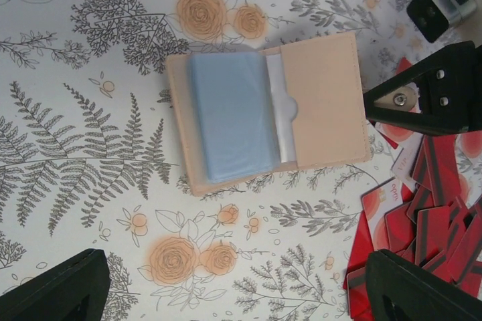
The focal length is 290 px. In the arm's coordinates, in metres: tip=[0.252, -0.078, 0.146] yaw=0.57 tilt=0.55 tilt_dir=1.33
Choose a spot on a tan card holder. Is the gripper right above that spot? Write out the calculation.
Tan card holder: pixel (320, 68)
Spot straight below the gripper: (165, 193)
Offset right in the image ≈ 0.113 m
Offset up in the image ≈ 0.094 m
Image right, in the arm's axes = (cos(yaw), sin(yaw)) = (cos(0.57), sin(0.57)) = (0.842, 0.540)
Image up, in the arm's axes = (-sin(yaw), cos(yaw)) = (-0.540, 0.842)
Move = offset right × image right + offset up × image up = 0.113 × (0.842, 0.540) + 0.094 × (-0.540, 0.842) = (0.044, 0.140) m
Goal = tip + move = (0.252, -0.078) + (0.044, 0.140) = (0.296, 0.062) m
Distance to move = √(0.044² + 0.140²) = 0.147 m
Lined up (within 0.02 m)? 0.147 ≥ 0.02, so no
